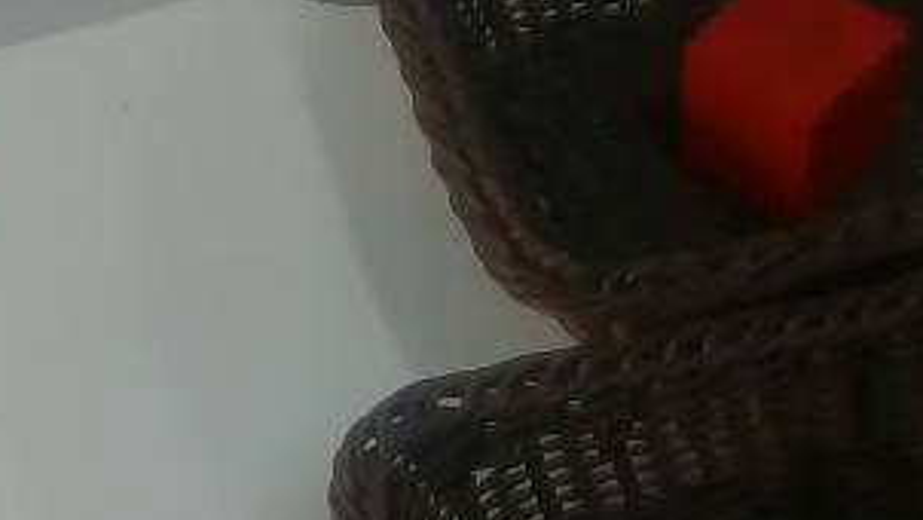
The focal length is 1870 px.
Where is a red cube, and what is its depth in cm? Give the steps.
Position in the image: (790, 84)
Endpoints: (694, 34), (882, 143)
Span in the image = √((882 - 694)² + (143 - 34)²) = 217 px
True span ≈ 7.1 cm
Distance = focal length × true span / span in the image = 1870 × 7.1 / 217 = 61.2 cm
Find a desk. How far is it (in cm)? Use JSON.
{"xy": [1, 518], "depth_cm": 54.9}
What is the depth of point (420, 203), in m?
0.622
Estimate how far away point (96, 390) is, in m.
0.576
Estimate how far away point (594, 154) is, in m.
0.615
